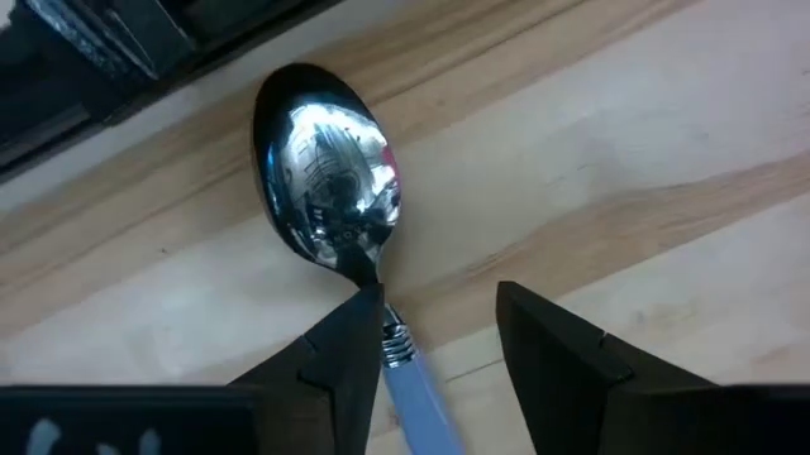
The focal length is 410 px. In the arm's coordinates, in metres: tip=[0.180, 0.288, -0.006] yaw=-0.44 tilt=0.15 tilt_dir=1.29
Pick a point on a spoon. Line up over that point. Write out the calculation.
Spoon: at (327, 177)
Going straight down, the gripper lands at: (444, 298)
Error right in the image: about -0.028 m
Error up in the image: about 0.034 m
Image right, in the arm's axes = (cos(yaw), sin(yaw)) = (cos(-0.44), sin(-0.44)) = (0.905, -0.426)
Image up, in the arm's axes = (-sin(yaw), cos(yaw)) = (0.426, 0.905)
Move = error right * image right + error up * image up = -0.028 * (0.905, -0.426) + 0.034 * (0.426, 0.905) = (-0.011, 0.043) m
New position = tip + move = (0.180, 0.288) + (-0.011, 0.043) = (0.169, 0.331) m
Distance to move = sqrt((-0.011)^2 + 0.043^2) = 0.044 m
Lined up already (within 0.02 m)? 0.044 >= 0.02, so no
